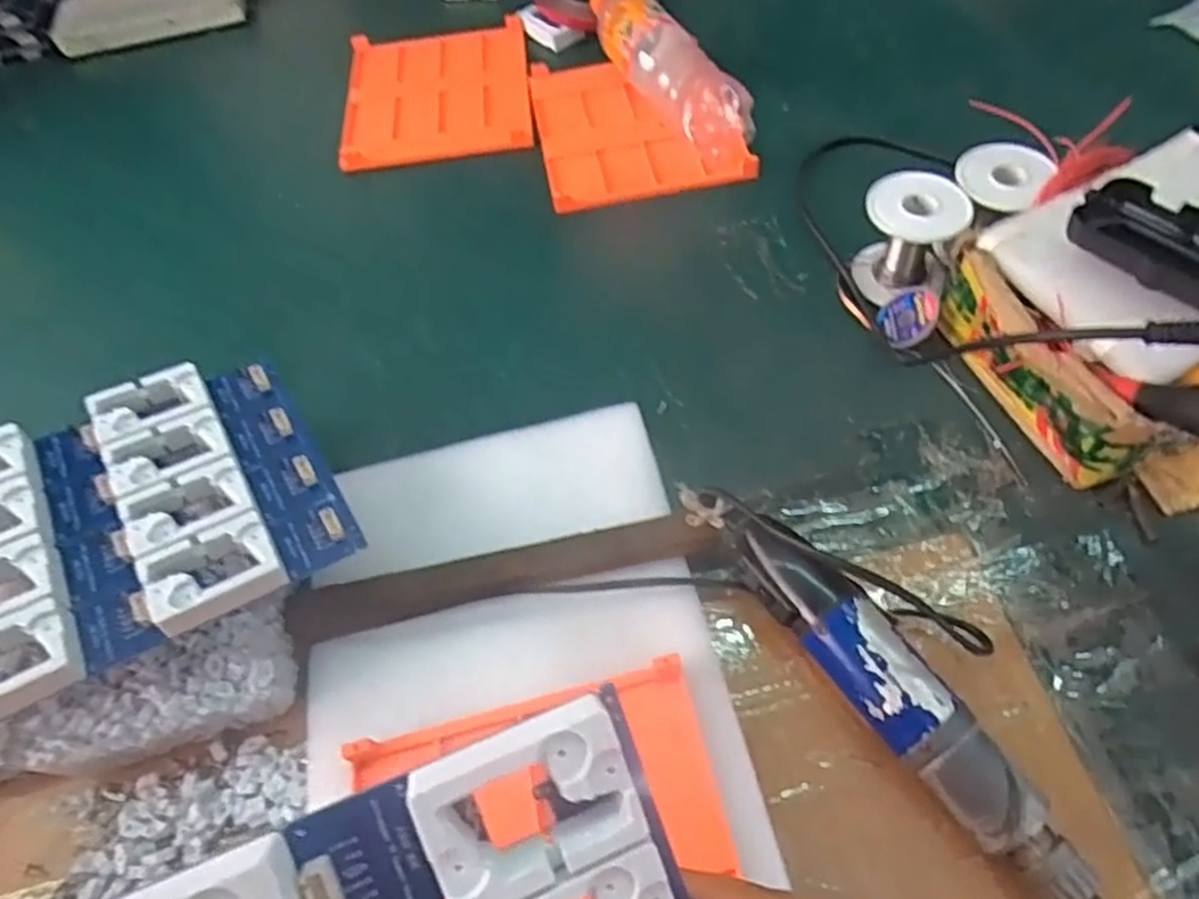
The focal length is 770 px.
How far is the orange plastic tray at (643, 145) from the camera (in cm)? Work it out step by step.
Opposite edges: (542, 156), (757, 156)
Actual span ≈ 18.6 cm
Span in the image = 757 - 542 = 215 px
Depth = focal length × actual span / span in the image = 770 × 18.6 / 215 = 66.6 cm
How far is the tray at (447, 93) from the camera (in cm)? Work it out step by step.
Opposite edges: (344, 107), (527, 82)
Actual span ≈ 17.1 cm
Span in the image = √((527 - 344)² + (107 - 82)²) = 185 px
Depth = focal length × actual span / span in the image = 770 × 17.1 / 185 = 71.2 cm
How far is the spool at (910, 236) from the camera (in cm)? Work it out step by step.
Opposite edges: (883, 176), (883, 306)
Actual span ≈ 8.9 cm
Span in the image = 306 - 176 = 130 px
Depth = focal length × actual span / span in the image = 770 × 8.9 / 130 = 52.7 cm
